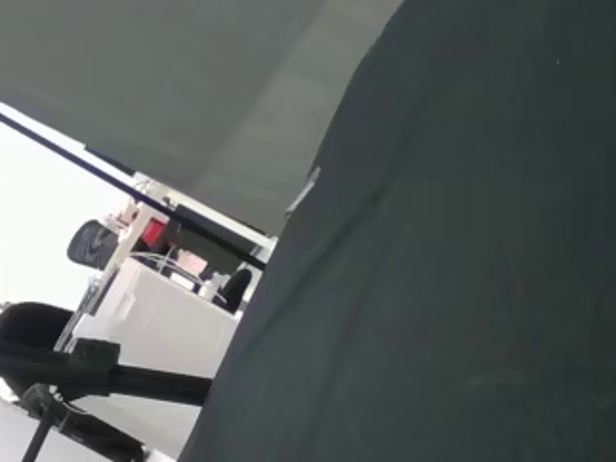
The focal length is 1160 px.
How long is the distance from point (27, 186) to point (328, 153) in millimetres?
6655

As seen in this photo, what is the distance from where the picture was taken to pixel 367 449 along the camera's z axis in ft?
1.214

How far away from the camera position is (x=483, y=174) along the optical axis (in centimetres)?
42.1

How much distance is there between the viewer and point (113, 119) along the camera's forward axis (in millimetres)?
2015

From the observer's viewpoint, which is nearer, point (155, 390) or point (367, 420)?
point (367, 420)

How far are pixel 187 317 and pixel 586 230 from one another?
2329 millimetres

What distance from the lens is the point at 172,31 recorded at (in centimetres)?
179.8

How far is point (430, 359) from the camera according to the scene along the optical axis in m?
0.360

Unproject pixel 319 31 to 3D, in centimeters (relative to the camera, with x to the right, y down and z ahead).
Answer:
(1.7, -30.1, 175.2)

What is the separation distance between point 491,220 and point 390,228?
0.130 metres

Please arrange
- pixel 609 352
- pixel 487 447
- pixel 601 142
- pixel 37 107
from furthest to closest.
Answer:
pixel 37 107 > pixel 601 142 > pixel 487 447 > pixel 609 352

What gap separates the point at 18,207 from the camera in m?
7.219

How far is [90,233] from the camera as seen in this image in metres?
6.567

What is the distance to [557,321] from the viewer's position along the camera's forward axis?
28.7cm

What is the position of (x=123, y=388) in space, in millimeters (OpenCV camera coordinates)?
(-121, 103, 758)

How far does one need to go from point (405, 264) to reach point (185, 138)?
161.7cm

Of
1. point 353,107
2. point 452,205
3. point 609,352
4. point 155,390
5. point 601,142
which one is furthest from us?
point 353,107

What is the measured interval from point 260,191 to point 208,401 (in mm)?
1473

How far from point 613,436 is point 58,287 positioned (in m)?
7.227

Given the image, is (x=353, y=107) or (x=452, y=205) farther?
(x=353, y=107)

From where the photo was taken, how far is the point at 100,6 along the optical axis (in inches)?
70.17

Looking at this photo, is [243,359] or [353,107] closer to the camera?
[243,359]

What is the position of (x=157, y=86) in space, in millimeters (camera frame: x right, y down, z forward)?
(-250, -240, 1920)
